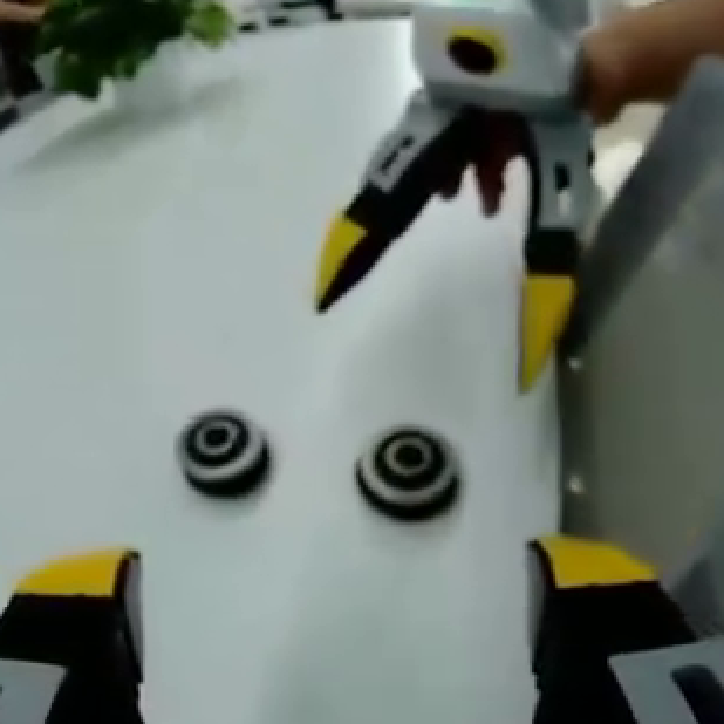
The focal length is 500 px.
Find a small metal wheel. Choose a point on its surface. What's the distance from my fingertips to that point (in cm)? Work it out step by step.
Where the fingertips would meet: at (339, 554), depth ~ 11.6 cm
Small metal wheel: at (408, 469), depth ~ 20.1 cm
Ahead = object depth - fingertip depth = 20.1 - 11.6 = 8.5 cm
Right of the fingertips ~ 3.1 cm
Down from the fingertips ~ 0.4 cm
Straight-line distance = sqrt(ahead**2 + right**2 + down**2) = sqrt(8.5**2 + 3.1**2 + 0.4**2) = 9.1 cm
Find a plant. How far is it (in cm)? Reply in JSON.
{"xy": [106, 24], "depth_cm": 62.0}
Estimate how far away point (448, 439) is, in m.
0.234
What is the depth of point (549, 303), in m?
0.194
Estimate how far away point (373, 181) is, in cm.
24.3
